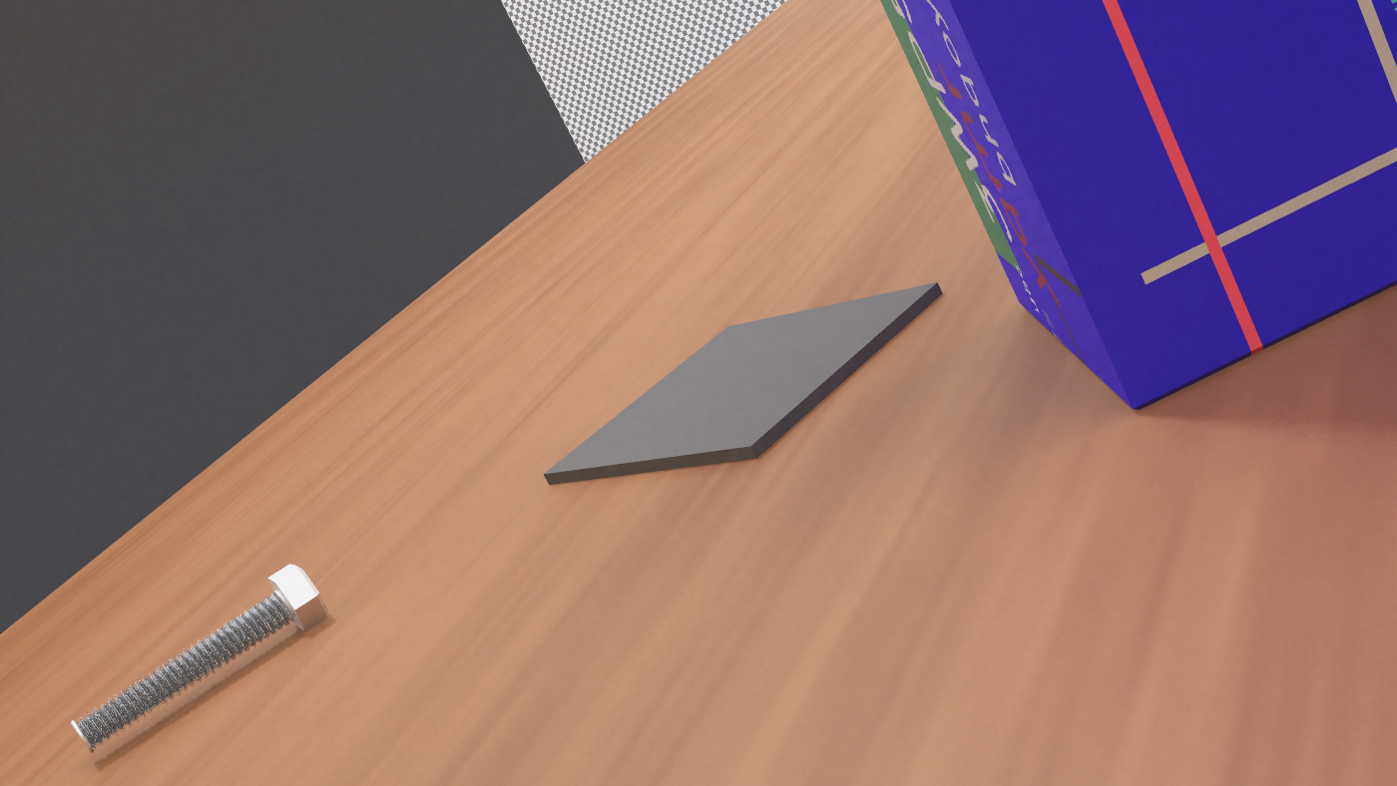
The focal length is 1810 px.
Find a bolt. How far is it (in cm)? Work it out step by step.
Pixel: (211, 653)
Edge pixels: (82, 741), (314, 586)
Apparent size = sqrt((314 - 82)^2 + (741 - 586)^2) = 279 px
True size ≈ 4.1 cm
Depth = focal length * true size / apparent size = 1810 * 4.1 / 279 = 26.6 cm
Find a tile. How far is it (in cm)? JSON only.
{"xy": [743, 388], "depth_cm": 28.5}
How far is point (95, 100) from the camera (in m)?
0.740
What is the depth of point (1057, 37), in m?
0.196
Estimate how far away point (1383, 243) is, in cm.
20.4
